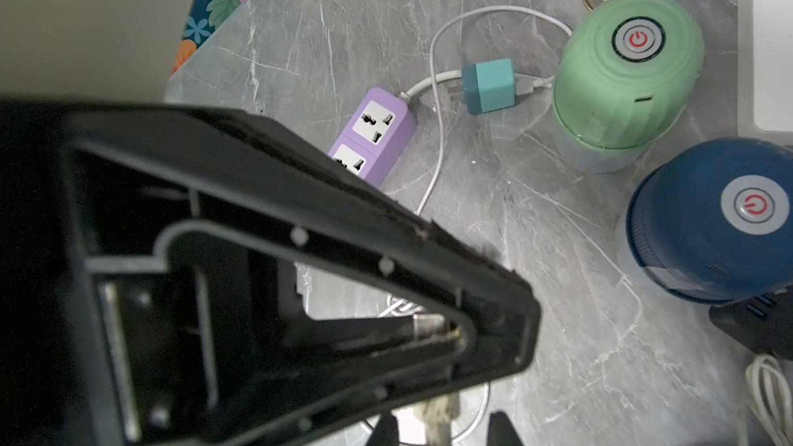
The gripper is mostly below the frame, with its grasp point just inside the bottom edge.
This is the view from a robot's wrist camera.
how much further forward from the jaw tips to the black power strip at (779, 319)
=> around 12.5 cm
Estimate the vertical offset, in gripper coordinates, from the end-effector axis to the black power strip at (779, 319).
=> 6.5 cm down
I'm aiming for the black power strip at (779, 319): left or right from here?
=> right
